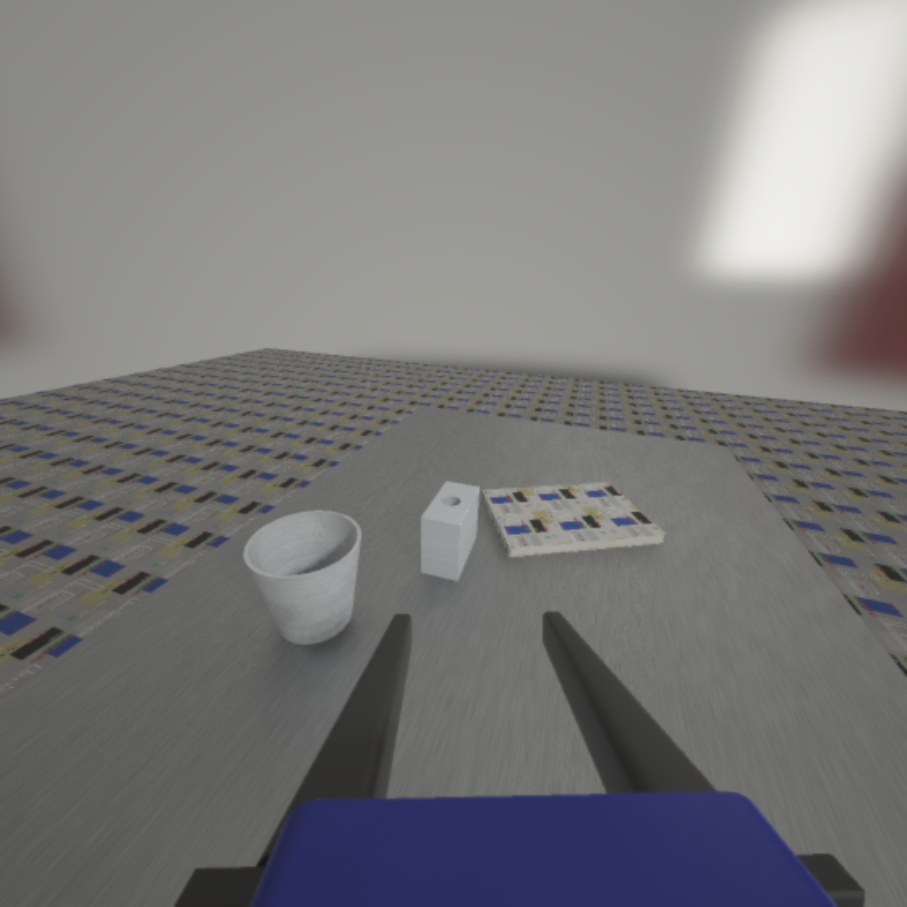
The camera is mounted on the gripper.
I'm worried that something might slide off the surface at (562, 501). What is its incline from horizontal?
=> 0°
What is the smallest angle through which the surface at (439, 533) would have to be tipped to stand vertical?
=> 0°
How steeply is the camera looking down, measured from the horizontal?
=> 24°
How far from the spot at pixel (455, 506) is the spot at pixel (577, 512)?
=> 189 millimeters
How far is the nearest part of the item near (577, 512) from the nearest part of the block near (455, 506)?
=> 28 millimeters
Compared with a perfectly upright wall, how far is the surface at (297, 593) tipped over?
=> 9°
